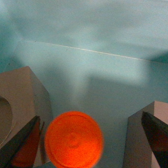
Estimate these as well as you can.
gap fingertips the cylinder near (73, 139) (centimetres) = 2.2
